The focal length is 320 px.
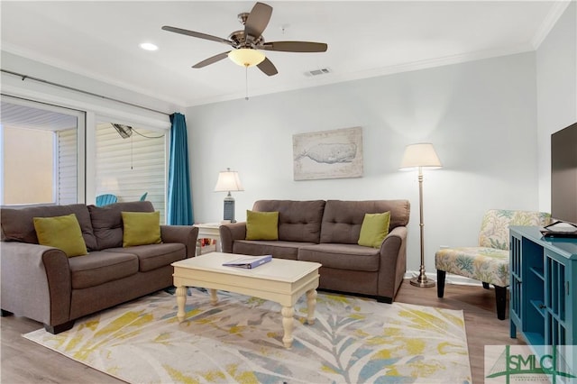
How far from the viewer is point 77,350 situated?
2.12m

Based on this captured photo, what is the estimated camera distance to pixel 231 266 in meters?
2.48

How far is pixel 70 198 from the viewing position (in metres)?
3.89

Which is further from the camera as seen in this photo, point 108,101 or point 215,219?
point 215,219

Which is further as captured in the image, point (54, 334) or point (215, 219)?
point (215, 219)

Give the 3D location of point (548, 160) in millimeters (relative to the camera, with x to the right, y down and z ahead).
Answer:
(2419, -289, 3000)

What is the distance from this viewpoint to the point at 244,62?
260 cm

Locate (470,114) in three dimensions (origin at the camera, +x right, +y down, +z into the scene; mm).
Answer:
(2003, -850, 3557)

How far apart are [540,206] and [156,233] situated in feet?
13.3

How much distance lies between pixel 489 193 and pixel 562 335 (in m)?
2.20

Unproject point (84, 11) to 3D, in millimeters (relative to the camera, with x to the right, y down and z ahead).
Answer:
(-1683, -1490, 2658)

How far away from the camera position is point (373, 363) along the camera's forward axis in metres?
1.93

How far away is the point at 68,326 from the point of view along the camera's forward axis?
2.44 m

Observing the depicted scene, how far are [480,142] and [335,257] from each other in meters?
2.05

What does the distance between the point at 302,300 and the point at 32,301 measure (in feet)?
7.04

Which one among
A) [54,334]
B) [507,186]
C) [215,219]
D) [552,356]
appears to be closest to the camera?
[552,356]

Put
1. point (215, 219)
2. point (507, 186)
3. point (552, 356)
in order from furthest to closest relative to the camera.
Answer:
point (215, 219)
point (507, 186)
point (552, 356)

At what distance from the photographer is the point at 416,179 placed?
3820 mm

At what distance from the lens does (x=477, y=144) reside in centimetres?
353

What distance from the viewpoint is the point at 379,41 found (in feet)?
10.5

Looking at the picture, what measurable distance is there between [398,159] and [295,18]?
2.02 metres

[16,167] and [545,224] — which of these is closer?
[545,224]

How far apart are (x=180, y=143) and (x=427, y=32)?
3764mm
